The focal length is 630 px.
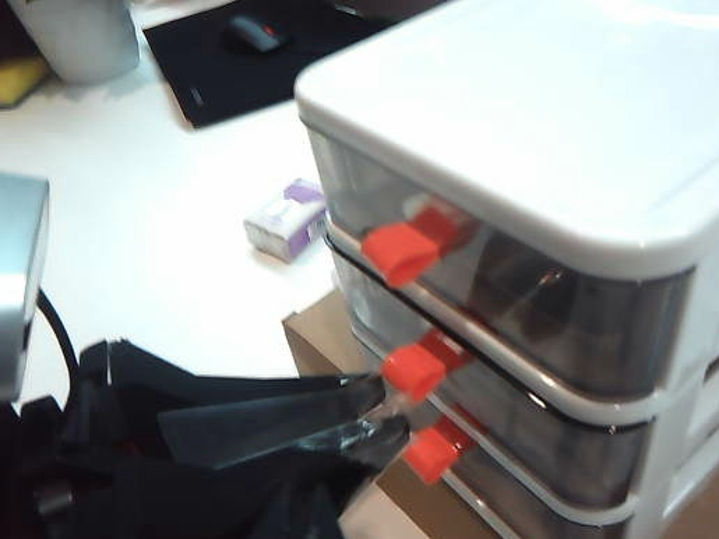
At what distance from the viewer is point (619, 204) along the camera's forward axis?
13.1cm

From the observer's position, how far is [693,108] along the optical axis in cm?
15.8

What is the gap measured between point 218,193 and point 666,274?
0.548 metres

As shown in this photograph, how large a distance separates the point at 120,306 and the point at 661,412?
0.452 m

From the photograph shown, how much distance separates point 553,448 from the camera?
0.588 feet

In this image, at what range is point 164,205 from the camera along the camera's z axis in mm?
626

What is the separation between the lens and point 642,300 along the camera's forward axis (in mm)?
130

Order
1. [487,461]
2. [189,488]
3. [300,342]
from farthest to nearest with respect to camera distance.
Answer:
[300,342] > [487,461] > [189,488]

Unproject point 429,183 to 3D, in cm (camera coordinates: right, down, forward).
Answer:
(1.8, -2.2, 15.9)

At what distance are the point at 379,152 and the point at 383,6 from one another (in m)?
0.737

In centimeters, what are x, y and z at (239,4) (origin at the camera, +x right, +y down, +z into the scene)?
(-18.2, -40.3, 96.8)

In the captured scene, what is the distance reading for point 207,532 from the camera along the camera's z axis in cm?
15.1

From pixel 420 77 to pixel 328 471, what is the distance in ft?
0.387

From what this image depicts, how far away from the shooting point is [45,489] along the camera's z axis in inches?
6.19

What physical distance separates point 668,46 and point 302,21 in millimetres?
767

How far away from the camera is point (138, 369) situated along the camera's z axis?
0.193m

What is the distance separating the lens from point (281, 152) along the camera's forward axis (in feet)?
2.196

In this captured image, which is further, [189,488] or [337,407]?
[337,407]

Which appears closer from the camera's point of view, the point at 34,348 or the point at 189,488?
the point at 189,488

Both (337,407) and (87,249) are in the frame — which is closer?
(337,407)

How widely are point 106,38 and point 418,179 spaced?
83.1cm

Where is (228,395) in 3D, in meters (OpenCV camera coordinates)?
(-0.040, 0.038, 0.193)

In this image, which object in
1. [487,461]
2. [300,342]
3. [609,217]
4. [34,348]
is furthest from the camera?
[34,348]
